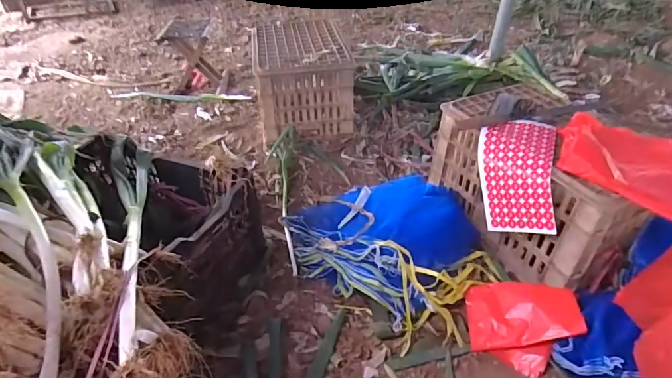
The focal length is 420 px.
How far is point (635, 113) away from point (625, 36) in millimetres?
919

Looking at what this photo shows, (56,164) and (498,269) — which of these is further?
(498,269)

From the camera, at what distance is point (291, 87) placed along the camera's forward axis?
137.1 cm

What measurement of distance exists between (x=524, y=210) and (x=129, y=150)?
941mm

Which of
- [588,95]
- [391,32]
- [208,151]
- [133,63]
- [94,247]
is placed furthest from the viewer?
[391,32]

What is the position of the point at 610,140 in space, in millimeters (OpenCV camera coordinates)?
(608, -108, 920)

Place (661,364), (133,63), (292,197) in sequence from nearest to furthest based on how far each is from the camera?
(661,364), (292,197), (133,63)

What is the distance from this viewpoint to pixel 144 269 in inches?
27.76

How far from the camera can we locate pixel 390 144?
1477 millimetres

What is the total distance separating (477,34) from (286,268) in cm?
196.9

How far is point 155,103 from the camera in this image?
1.736 m

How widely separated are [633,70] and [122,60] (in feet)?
8.279

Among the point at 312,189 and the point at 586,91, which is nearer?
the point at 312,189

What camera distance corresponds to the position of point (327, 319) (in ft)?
3.125

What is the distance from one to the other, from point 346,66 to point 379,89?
427 millimetres

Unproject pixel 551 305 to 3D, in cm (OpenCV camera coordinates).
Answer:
(44.7, 24.2, 86.2)

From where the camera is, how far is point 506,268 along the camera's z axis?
3.420 feet

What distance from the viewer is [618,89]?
184.0 cm

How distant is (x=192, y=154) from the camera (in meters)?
1.470

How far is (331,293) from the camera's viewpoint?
99.8 centimetres

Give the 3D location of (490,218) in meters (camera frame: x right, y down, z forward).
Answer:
(0.361, 0.069, 0.972)

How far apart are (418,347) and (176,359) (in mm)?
508

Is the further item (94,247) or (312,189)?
(312,189)
